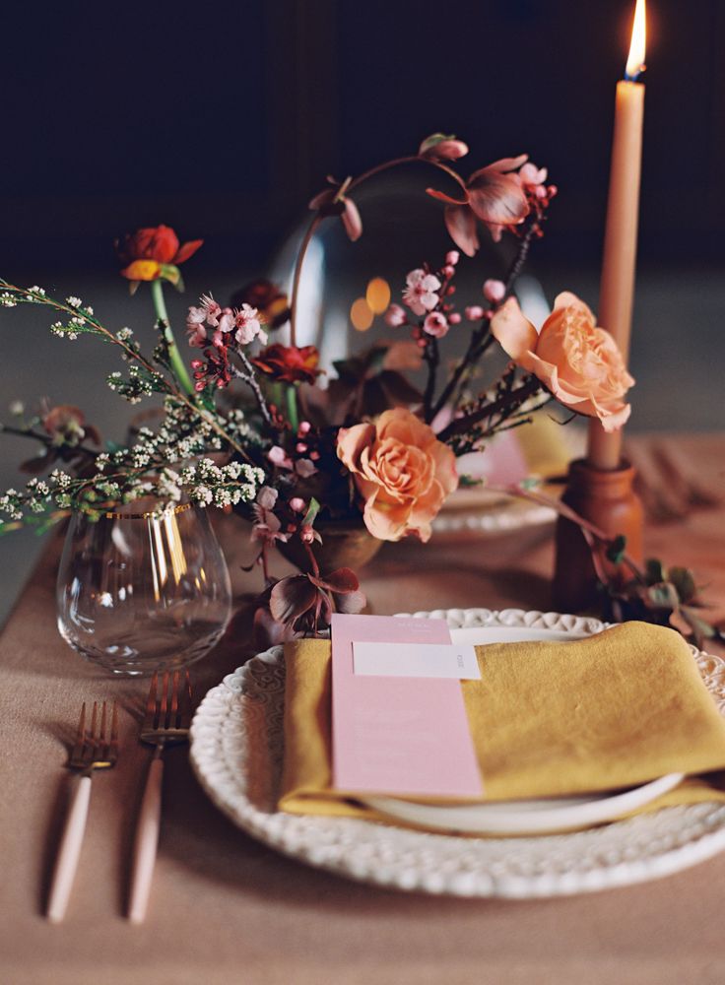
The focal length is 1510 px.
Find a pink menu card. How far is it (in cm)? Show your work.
Location: (397, 718)
Opposite edges: (352, 616), (430, 795)
Span in pixels = √((430 − 352)² + (795 − 616)²) = 195 px
Physical span ≈ 10.6 cm
Depth = focal length × physical span / span in pixels = 1510 × 10.6 / 195 = 82.1 cm
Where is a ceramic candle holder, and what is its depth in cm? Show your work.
Location: (604, 514)
Opposite edges: (566, 611), (622, 463)
Span in pixels = √((622 − 566)² + (611 − 463)²) = 158 px
Physical span ≈ 11.5 cm
Depth = focal length × physical span / span in pixels = 1510 × 11.5 / 158 = 109.9 cm
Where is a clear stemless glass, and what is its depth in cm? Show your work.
Location: (143, 587)
Opposite edges: (58, 613), (226, 563)
Span in pixels = √((226 − 58)² + (613 − 563)²) = 175 px
Physical span ≈ 10.9 cm
Depth = focal length × physical span / span in pixels = 1510 × 10.9 / 175 = 94.1 cm
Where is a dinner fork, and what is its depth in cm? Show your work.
Location: (158, 736)
Opposite edges: (134, 921), (175, 671)
Span in pixels = √((175 − 134)² + (921 − 671)²) = 253 px
Physical span ≈ 14.9 cm
Depth = focal length × physical span / span in pixels = 1510 × 14.9 / 253 = 88.9 cm
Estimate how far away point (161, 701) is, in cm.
91.2
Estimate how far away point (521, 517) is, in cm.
124.0
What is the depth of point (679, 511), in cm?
130.6
